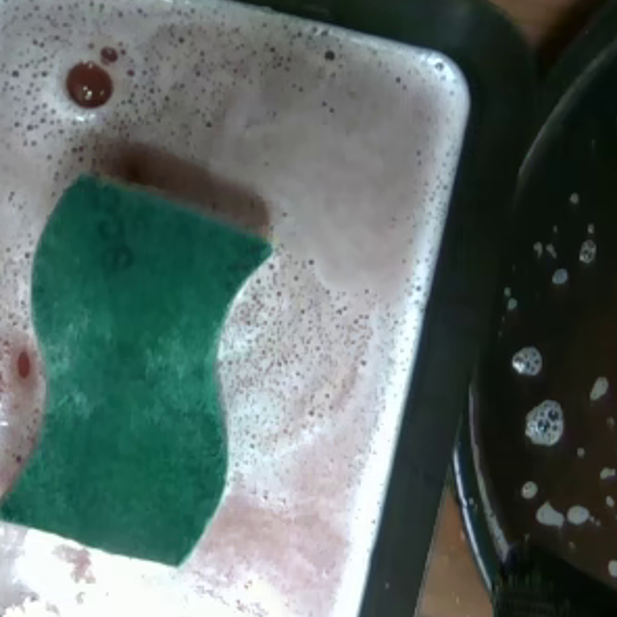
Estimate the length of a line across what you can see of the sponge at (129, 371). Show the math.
Physical size ~ 11.4 cm
Endpoints: (95, 547), (163, 198)
Size in the image = sqrt((163 - 95)**2 + (547 - 198)**2) = 356 px
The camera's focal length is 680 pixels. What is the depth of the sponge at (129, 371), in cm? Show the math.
Distance from the camera = focal length * physical size / size in the image = 680 * 11.4 / 356 = 21.8 cm
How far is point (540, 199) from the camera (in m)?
0.248
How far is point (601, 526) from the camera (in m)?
0.266
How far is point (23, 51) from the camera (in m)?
0.220
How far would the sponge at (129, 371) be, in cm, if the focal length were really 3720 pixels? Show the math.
Distance from the camera = focal length * physical size / size in the image = 3720 * 11.4 / 356 = 119.1 cm
